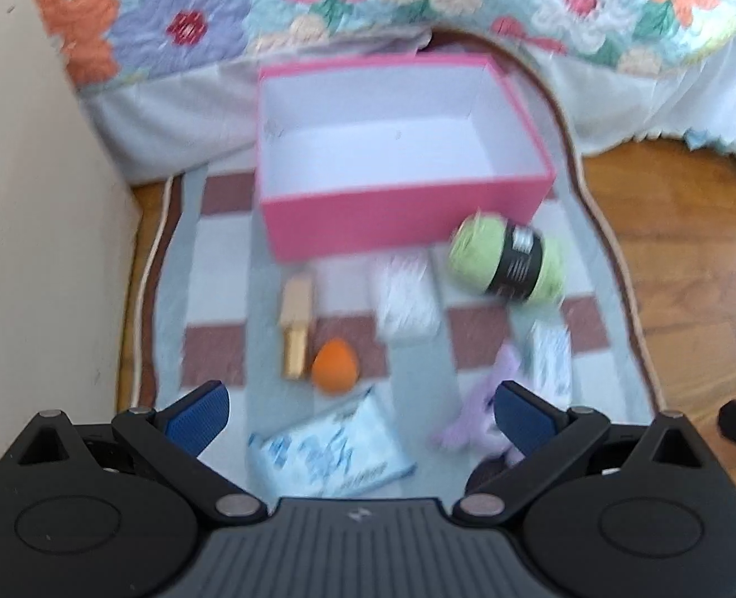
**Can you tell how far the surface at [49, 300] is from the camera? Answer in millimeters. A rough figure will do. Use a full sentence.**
As far as I can tell, the surface at [49, 300] is 262 millimeters from the camera.

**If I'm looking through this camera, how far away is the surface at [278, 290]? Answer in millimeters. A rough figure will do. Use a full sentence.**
From where the picture was taken, the surface at [278, 290] is about 421 millimeters away.

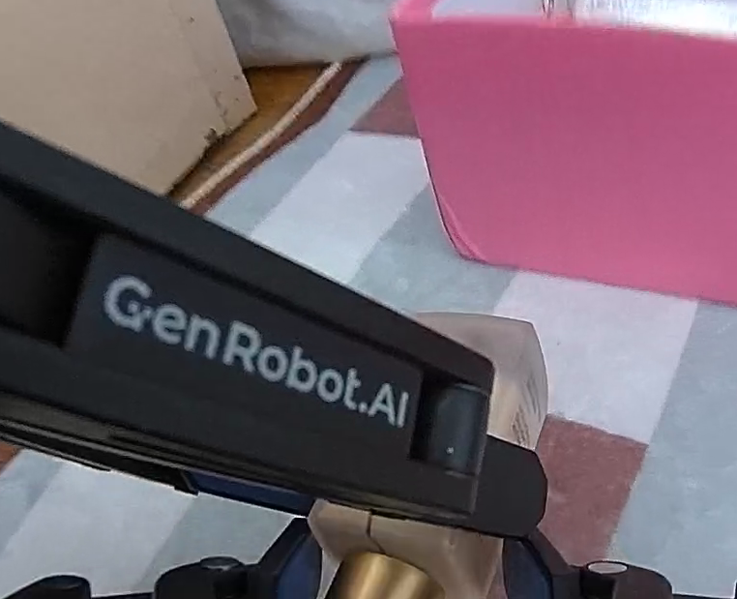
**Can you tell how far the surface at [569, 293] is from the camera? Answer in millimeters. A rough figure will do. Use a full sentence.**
As far as I can tell, the surface at [569, 293] is 267 millimeters from the camera.

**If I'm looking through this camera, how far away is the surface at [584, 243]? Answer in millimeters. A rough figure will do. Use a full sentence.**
From where the picture was taken, the surface at [584, 243] is about 255 millimeters away.

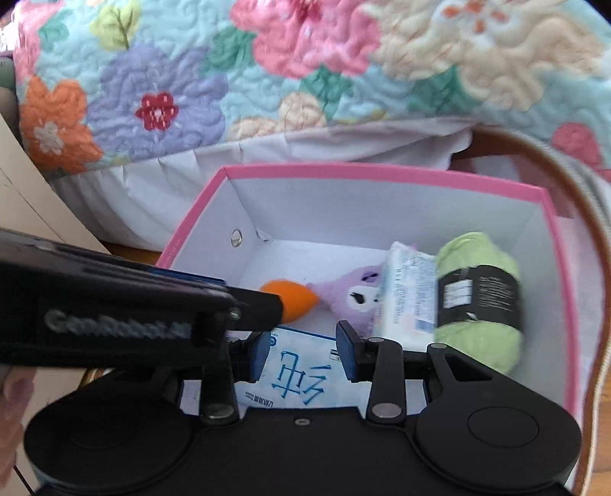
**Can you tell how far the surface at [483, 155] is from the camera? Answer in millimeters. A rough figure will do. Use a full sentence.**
As far as I can tell, the surface at [483, 155] is 226 millimeters from the camera.

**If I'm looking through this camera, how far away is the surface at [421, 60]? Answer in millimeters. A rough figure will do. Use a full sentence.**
From where the picture was taken, the surface at [421, 60] is about 147 millimeters away.

